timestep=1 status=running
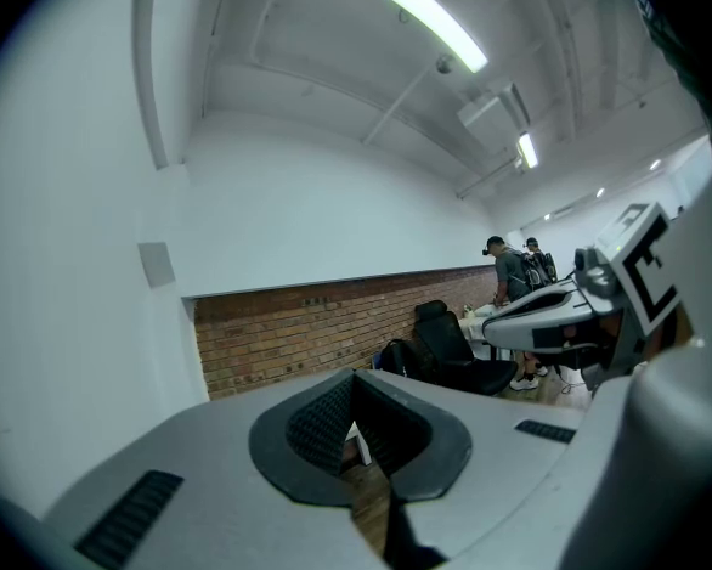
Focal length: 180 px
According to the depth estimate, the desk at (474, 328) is one hundred seventy centimetres from the camera.
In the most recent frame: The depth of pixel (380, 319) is one hundred fifty-four centimetres.
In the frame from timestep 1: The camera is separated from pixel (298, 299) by one hundred twenty-three centimetres.
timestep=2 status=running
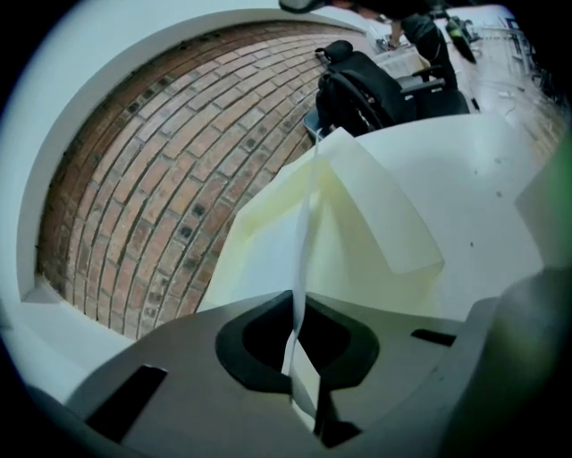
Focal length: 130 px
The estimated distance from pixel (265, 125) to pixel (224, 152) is twenty centimetres.
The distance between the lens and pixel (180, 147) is thirty-one centimetres.
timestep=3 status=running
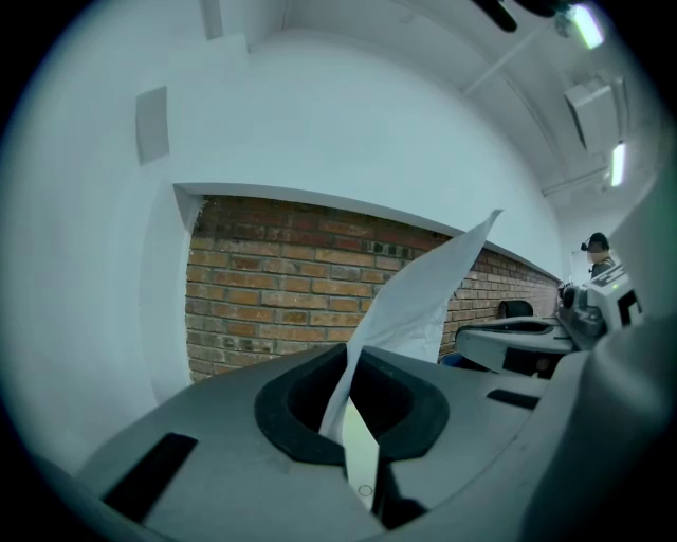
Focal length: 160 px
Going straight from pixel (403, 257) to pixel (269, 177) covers fifty-nine centimetres.
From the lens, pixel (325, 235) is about fifty-nine centimetres away.
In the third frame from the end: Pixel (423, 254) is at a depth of one hundred eighty-five centimetres.
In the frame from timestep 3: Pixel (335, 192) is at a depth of forty-five centimetres.
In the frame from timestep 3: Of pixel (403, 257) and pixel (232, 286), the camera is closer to pixel (232, 286).
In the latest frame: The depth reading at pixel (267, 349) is fifty-one centimetres.
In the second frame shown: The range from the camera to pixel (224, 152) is thirty-eight centimetres.
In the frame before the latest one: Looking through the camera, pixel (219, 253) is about forty-two centimetres away.
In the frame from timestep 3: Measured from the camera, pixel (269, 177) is forty centimetres away.
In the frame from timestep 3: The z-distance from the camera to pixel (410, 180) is fifty-two centimetres.
